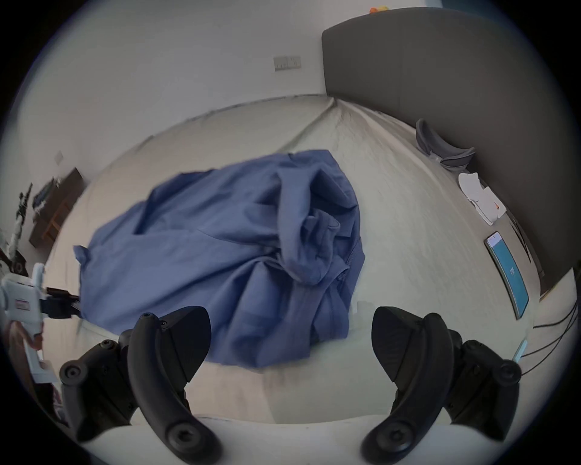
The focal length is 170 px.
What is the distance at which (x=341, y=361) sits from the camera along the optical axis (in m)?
0.122

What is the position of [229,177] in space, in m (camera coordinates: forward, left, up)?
(0.263, 0.100, 0.091)

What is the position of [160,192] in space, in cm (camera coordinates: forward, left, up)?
(26.7, 25.2, 7.8)

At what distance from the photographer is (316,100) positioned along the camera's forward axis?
0.764m

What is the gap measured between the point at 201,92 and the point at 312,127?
3.114 ft

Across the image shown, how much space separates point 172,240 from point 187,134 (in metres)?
0.682

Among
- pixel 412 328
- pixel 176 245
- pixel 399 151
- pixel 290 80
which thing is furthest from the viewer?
pixel 290 80

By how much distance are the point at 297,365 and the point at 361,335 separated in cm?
6.7

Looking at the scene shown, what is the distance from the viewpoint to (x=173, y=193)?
0.913ft

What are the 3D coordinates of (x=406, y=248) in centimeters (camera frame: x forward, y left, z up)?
(18.4, -14.5, -1.9)

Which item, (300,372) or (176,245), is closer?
(300,372)

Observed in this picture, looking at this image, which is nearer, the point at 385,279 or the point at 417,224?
the point at 385,279

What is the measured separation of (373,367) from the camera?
114 millimetres

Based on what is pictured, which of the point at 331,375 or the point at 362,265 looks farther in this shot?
the point at 362,265

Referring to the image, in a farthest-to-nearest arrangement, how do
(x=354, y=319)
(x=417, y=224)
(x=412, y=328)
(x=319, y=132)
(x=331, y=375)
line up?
(x=319, y=132), (x=417, y=224), (x=354, y=319), (x=331, y=375), (x=412, y=328)

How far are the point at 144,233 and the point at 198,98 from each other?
1110 mm

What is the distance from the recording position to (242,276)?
0.194 meters

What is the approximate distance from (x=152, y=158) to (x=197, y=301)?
0.698 metres

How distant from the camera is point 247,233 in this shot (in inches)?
8.30

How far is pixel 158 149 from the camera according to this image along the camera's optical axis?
58.9 centimetres

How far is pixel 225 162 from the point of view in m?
0.358

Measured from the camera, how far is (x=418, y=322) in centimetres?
6.6

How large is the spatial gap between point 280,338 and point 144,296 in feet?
0.692
